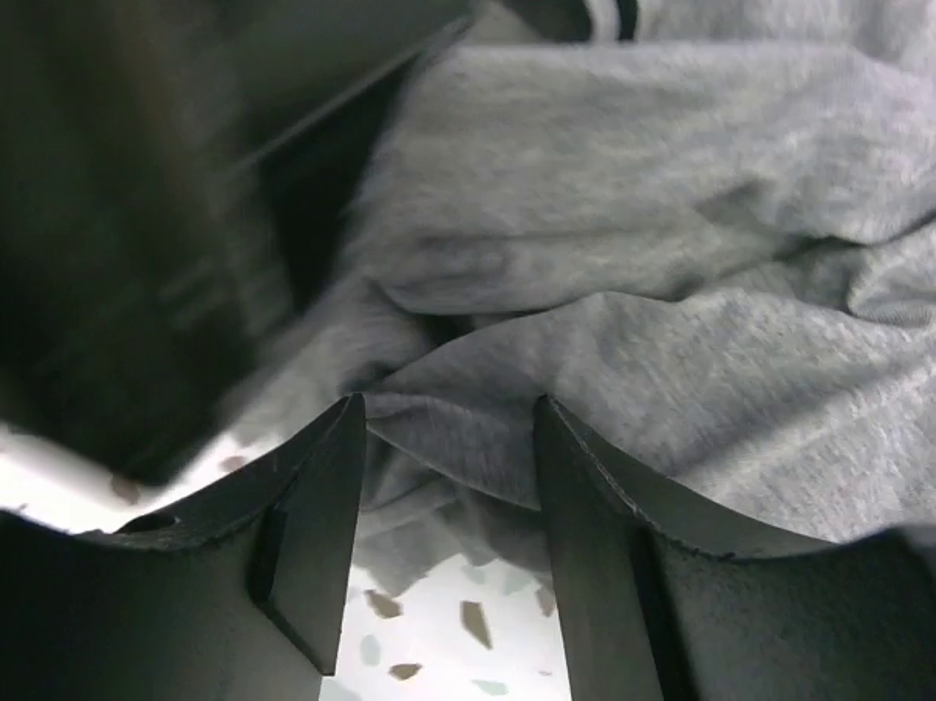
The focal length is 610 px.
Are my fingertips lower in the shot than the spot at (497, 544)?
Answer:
no
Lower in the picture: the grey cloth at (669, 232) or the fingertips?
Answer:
the fingertips
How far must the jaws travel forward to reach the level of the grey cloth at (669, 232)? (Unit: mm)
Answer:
26
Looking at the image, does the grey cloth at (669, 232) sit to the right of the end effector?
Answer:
yes
